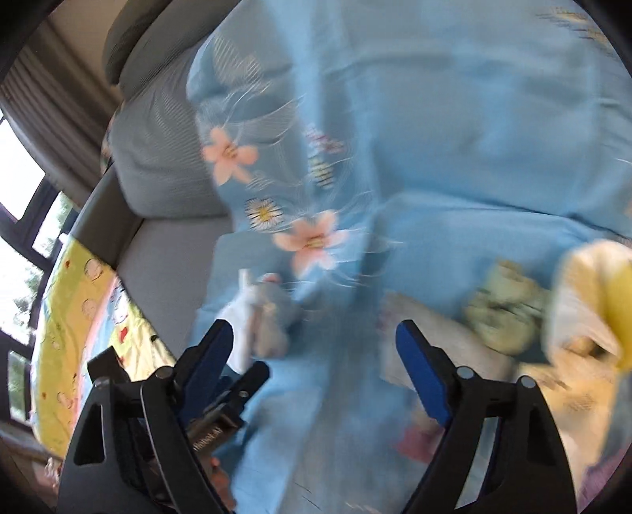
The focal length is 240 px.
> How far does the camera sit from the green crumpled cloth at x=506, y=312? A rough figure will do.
about 6 in
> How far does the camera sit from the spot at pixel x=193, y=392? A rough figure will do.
about 3 in
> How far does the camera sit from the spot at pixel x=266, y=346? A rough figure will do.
about 9 in
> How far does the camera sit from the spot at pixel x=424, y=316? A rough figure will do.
about 7 in
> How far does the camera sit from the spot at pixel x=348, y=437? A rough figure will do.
about 7 in
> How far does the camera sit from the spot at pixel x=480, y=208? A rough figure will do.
about 10 in
